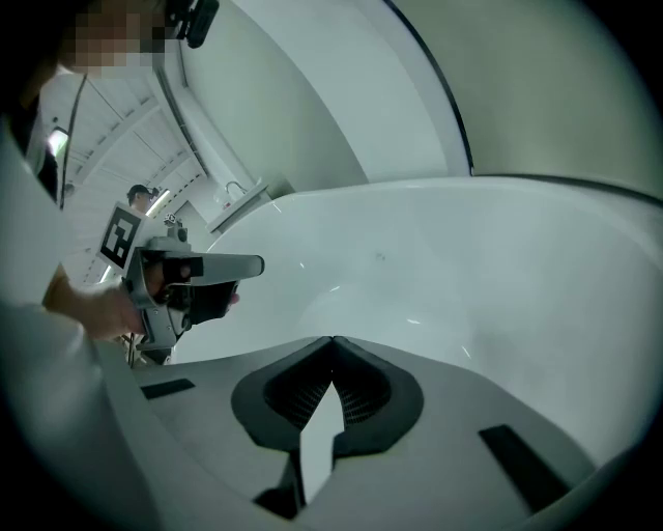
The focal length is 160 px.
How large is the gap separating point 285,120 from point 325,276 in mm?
766

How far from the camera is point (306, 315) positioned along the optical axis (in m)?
0.758

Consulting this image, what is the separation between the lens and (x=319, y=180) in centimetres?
75.7

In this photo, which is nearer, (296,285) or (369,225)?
(369,225)

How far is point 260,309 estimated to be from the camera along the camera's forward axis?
2.396 feet

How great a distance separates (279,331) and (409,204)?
0.764m

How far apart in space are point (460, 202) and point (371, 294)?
0.471 m

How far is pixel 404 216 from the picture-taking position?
0.994 feet

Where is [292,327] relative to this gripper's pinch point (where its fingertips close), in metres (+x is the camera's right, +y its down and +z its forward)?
(-0.190, 0.275, 0.631)

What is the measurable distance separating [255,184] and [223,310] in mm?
1737

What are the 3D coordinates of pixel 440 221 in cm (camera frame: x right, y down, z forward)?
(19.7, -7.3, 24.3)

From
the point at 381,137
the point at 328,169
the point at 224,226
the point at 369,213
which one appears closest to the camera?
the point at 381,137

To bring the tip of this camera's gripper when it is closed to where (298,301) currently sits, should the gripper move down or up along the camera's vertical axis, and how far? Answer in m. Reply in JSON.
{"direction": "down", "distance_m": 0.152}

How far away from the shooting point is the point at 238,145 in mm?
1097

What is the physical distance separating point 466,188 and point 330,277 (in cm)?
62.2

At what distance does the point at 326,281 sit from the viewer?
0.755 m

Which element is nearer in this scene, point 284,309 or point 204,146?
point 284,309

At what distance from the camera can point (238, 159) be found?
4.363 feet

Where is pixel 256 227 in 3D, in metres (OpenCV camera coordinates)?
(-0.397, -0.181, 0.765)

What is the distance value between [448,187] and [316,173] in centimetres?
67.8

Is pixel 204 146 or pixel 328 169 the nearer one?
pixel 328 169

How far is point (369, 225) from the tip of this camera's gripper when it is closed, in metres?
0.354

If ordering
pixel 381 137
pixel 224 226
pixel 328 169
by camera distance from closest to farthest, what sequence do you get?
1. pixel 381 137
2. pixel 328 169
3. pixel 224 226

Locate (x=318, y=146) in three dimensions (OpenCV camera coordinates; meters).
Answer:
(-0.056, -0.490, 0.574)

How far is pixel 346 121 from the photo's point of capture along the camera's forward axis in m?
0.272

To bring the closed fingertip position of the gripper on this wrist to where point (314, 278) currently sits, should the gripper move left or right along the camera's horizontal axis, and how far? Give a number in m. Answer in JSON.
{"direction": "left", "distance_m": 0.080}

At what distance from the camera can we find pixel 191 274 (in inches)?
4.50
